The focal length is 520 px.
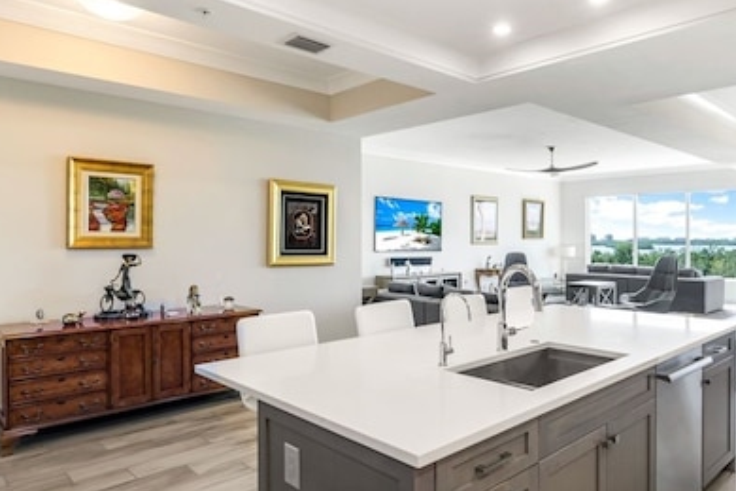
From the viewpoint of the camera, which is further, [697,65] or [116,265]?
[116,265]

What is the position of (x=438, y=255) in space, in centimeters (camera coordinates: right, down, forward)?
(139, 20, 967)

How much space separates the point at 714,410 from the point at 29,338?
4159 mm

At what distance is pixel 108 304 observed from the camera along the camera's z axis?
14.2ft

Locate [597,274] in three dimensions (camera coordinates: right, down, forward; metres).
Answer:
(4.48, 0.57, 9.50)

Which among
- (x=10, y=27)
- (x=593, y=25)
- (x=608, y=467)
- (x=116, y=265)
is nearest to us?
(x=608, y=467)

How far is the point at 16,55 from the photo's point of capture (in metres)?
3.64

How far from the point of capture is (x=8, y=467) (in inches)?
134

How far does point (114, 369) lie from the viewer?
3.92 meters

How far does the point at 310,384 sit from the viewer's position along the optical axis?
182 centimetres

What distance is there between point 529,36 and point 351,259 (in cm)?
310

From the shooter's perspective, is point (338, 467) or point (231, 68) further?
point (231, 68)

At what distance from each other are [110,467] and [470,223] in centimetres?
797

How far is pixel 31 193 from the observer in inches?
161

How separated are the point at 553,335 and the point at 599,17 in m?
1.98

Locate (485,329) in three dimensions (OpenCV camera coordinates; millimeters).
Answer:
(652, 456, 2733)

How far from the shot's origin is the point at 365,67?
3.59 meters

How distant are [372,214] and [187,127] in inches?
174

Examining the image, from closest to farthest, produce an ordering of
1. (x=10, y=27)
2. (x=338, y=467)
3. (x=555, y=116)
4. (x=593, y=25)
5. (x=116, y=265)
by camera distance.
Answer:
(x=338, y=467) < (x=593, y=25) < (x=10, y=27) < (x=116, y=265) < (x=555, y=116)

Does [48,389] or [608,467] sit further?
[48,389]

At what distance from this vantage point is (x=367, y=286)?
8438mm

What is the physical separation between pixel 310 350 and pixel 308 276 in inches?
121

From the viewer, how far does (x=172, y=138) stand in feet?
15.2
